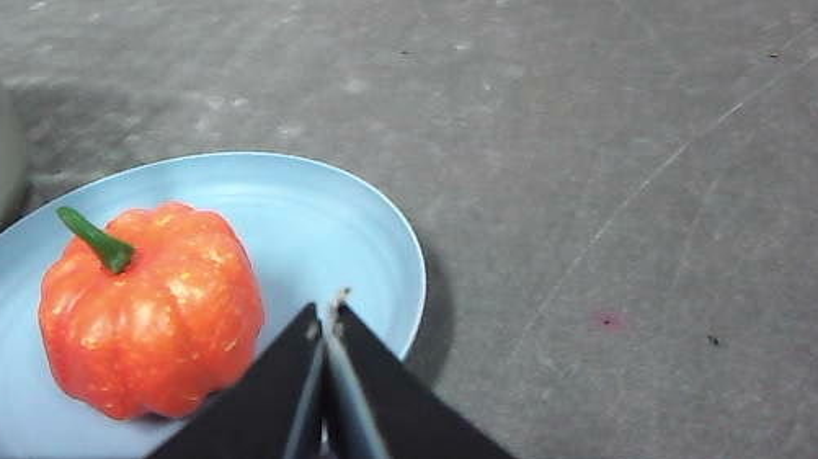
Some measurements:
would the pumpkin be more than 7 inches across
Answer yes or no.
No.

Which is the closer of the two, the blue plate or the pumpkin? Answer in a sentence.
Between the blue plate and the pumpkin, the one that comes first in depth is the pumpkin.

